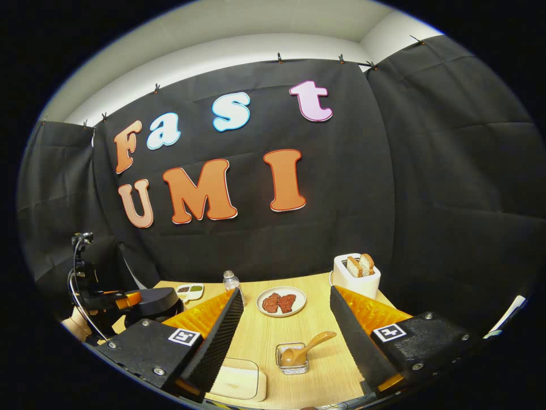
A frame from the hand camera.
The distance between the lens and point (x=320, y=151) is 80.2 cm.
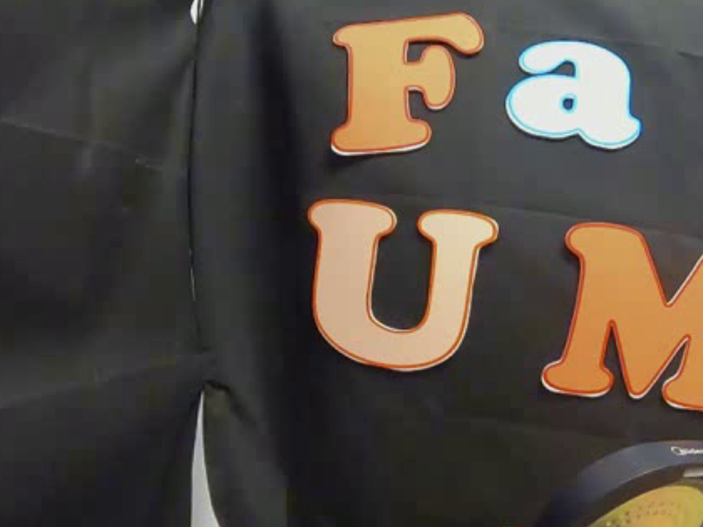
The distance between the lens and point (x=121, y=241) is 80.5 cm.
